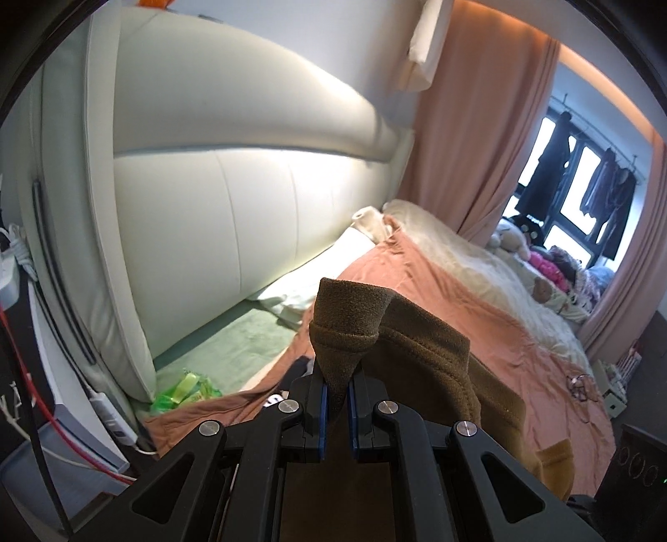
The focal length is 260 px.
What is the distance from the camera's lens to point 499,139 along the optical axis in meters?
1.063

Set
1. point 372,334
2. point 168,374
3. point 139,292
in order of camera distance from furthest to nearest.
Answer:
1. point 168,374
2. point 139,292
3. point 372,334

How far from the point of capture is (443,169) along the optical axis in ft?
4.307

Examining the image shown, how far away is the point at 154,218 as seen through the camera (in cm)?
30.5

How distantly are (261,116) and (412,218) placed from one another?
94.6cm

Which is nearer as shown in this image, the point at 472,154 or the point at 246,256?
the point at 246,256

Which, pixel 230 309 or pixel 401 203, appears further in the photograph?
pixel 401 203

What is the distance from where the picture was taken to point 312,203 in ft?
2.281

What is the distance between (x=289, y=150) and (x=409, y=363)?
628mm

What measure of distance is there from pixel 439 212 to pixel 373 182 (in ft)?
1.816

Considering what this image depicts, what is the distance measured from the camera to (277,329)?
2.086 ft

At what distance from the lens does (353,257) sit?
0.767 meters

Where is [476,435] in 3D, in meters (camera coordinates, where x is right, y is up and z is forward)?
(0.046, -0.048, 0.064)

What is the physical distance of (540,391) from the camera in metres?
0.693

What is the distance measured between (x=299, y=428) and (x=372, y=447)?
0.082 feet

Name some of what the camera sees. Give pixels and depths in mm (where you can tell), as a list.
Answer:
- brown garment [420,353]
- cream padded headboard [249,188]: 472 mm
- green packet [182,387]: 364 mm
- power strip [112,413]
- orange-brown sheet [500,334]: 906 mm

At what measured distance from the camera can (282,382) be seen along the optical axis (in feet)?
1.488

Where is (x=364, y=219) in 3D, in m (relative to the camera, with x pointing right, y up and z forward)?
(0.105, 0.250, 0.894)
